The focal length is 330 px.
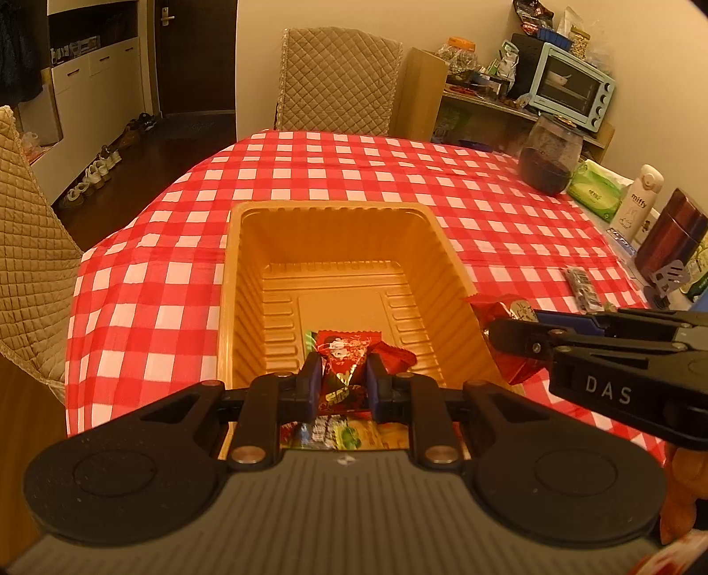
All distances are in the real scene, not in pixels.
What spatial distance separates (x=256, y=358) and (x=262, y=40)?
1.358 meters

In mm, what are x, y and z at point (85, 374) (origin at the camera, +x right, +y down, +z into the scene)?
(-266, 98, 250)

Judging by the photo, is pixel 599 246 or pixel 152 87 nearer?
pixel 599 246

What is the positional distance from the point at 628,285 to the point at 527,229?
23.1 cm

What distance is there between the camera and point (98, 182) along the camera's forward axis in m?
1.667

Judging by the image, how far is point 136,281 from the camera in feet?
1.029

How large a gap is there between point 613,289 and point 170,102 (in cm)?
348.0

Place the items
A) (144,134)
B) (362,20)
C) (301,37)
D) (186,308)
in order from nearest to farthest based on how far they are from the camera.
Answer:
(186,308) → (301,37) → (362,20) → (144,134)

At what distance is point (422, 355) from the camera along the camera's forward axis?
0.995ft

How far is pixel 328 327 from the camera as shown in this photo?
314 millimetres

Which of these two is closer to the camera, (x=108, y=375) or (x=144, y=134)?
(x=108, y=375)

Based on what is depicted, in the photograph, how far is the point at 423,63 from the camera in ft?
3.399

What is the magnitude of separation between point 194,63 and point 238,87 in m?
1.804

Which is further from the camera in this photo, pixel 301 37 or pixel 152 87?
pixel 152 87

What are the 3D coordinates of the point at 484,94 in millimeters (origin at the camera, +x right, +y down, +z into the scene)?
(539, -710, 1041)

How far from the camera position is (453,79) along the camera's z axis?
42.22 inches

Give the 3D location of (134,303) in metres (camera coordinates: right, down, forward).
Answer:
(-0.221, 0.026, 0.296)

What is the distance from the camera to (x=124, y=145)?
2057 mm

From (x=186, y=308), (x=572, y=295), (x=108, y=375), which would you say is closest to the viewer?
(x=108, y=375)

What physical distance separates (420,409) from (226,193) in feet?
1.464

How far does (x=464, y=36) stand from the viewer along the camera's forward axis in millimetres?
1085

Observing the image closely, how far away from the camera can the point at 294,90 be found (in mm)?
1043

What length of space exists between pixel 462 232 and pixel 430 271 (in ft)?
0.517
